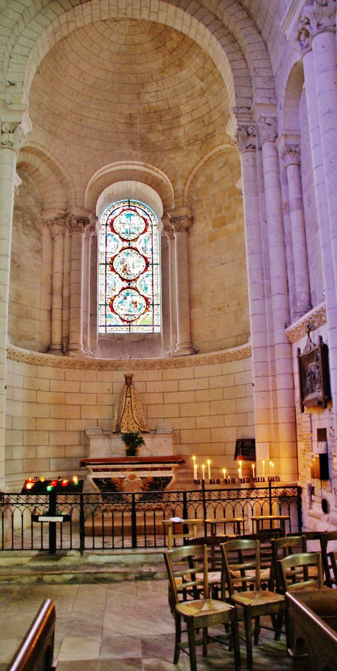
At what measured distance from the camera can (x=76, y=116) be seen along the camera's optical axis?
58.0 feet

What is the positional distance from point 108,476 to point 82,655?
7401 millimetres

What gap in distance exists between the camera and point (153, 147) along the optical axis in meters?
18.5

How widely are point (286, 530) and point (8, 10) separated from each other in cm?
1381

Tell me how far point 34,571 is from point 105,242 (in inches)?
495

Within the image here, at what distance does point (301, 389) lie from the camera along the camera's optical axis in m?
11.2

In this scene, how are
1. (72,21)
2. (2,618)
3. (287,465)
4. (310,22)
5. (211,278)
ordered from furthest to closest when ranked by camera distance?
(211,278), (72,21), (287,465), (310,22), (2,618)

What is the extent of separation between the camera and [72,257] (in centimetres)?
1738

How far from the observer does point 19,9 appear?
44.3ft

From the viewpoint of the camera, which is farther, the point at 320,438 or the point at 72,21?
the point at 72,21

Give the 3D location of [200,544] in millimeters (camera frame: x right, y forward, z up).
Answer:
(376, 6406, -2449)

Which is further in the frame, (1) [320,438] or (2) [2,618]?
(1) [320,438]

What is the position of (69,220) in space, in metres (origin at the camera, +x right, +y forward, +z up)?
(-3.16, 17.52, 3.68)

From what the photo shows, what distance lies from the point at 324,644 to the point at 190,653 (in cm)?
293

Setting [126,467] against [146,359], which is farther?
[146,359]

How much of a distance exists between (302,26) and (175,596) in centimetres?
950

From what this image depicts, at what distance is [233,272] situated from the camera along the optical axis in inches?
667

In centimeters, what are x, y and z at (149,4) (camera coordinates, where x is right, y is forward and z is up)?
(-51, 1480, 897)

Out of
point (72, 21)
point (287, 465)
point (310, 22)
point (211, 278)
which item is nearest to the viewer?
point (310, 22)

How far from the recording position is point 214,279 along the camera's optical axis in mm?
17375

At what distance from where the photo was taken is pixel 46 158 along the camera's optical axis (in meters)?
17.3

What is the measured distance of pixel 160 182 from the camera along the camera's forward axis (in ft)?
61.4

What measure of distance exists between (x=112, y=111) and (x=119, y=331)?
7312 millimetres
